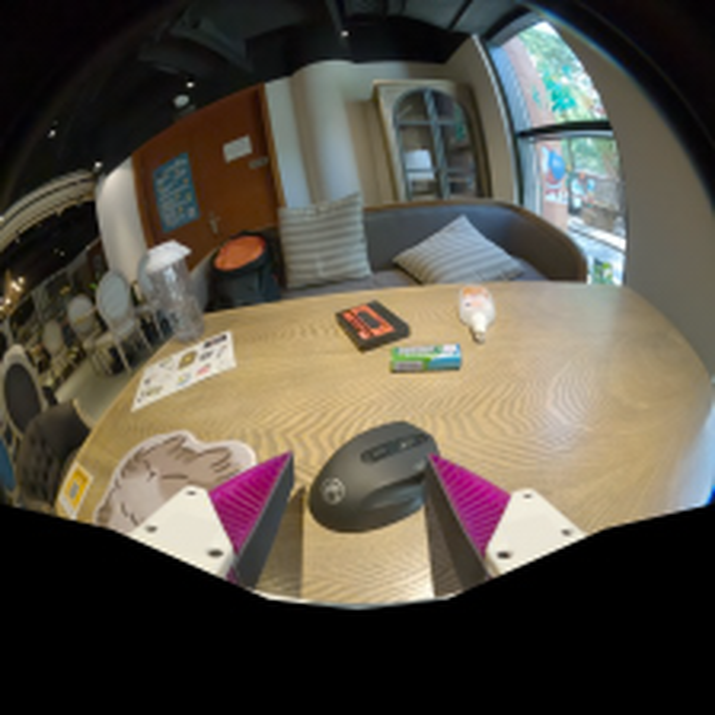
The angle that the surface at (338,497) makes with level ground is 32°.
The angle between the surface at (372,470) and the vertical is 78°.
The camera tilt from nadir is 57°.
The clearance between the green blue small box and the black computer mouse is 4.4in.
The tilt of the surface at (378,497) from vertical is 49°.
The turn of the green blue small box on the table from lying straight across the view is 10°.
